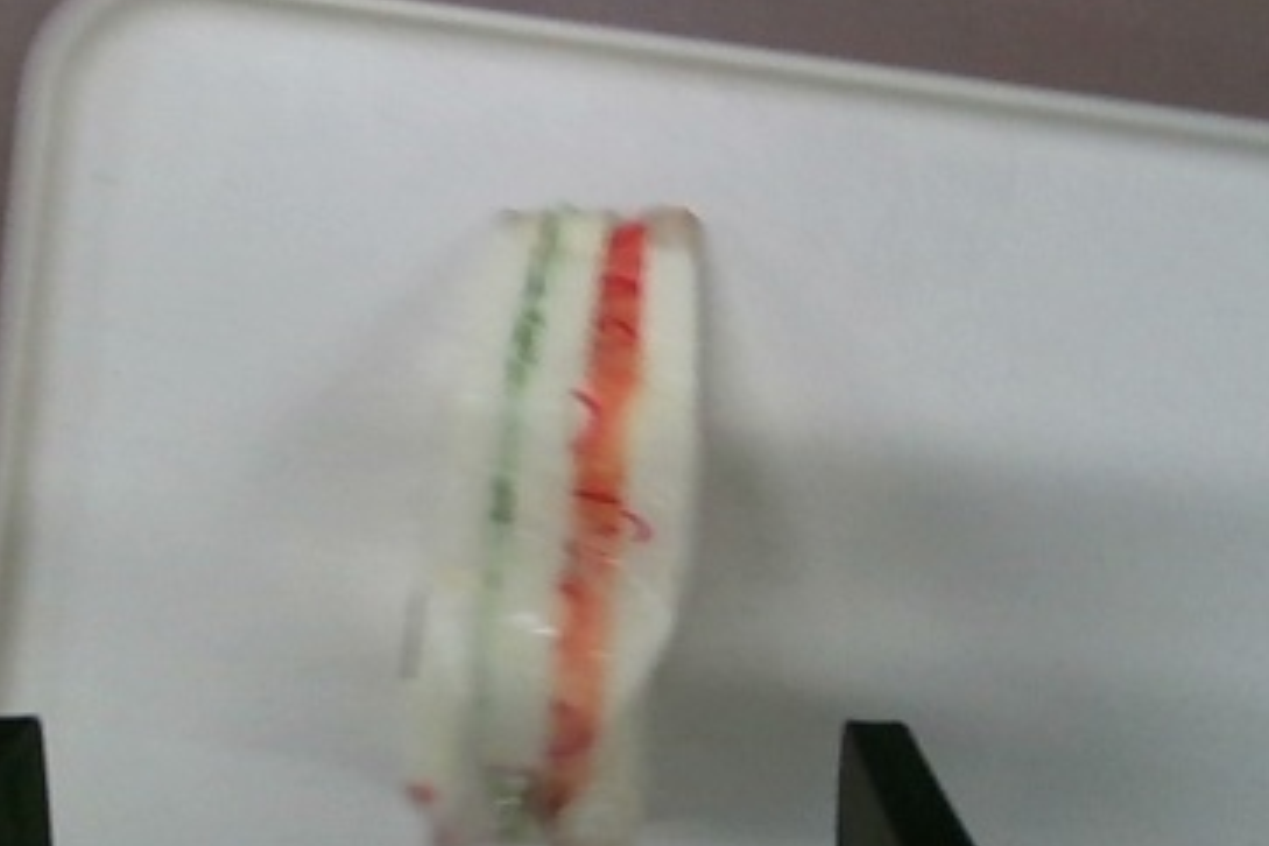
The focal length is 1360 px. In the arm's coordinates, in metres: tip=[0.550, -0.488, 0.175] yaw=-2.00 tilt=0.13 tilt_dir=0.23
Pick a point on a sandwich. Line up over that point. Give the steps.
Sandwich: at (564, 536)
Going straight down, the gripper lands at: (529, 545)
Offset right in the image ≈ 0.007 m
Offset up in the image ≈ 0.001 m
Image right, in the arm's axes = (cos(yaw), sin(yaw)) = (cos(-2.00), sin(-2.00)) = (-0.416, -0.909)
Image up, in the arm's axes = (-sin(yaw), cos(yaw)) = (0.909, -0.416)
Move = offset right * image right + offset up * image up = 0.007 * (-0.416, -0.909) + 0.001 * (0.909, -0.416) = (-0.002, -0.007) m
Goal = tip + move = (0.550, -0.488) + (-0.002, -0.007) = (0.548, -0.495) m
Distance to move = sqrt((-0.002)^2 + (-0.007)^2) = 0.007 m
Already lined up (within 0.02 m)? 0.007 < 0.02, so yes
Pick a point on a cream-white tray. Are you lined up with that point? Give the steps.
Cream-white tray: at (1106, 431)
Going straight down, the gripper lands at: (529, 545)
Offset right in the image ≈ 0.131 m
Offset up in the image ≈ 0.011 m
Image right, in the arm's axes = (cos(yaw), sin(yaw)) = (cos(-2.00), sin(-2.00)) = (-0.416, -0.909)
Image up, in the arm's axes = (-sin(yaw), cos(yaw)) = (0.909, -0.416)
Move = offset right * image right + offset up * image up = 0.131 * (-0.416, -0.909) + 0.011 * (0.909, -0.416) = (-0.044, -0.124) m
Goal = tip + move = (0.550, -0.488) + (-0.044, -0.124) = (0.506, -0.612) m
Distance to move = sqrt((-0.044)^2 + (-0.124)^2) = 0.132 m
Lined up (within 0.02 m)? 0.132 >= 0.02, so no
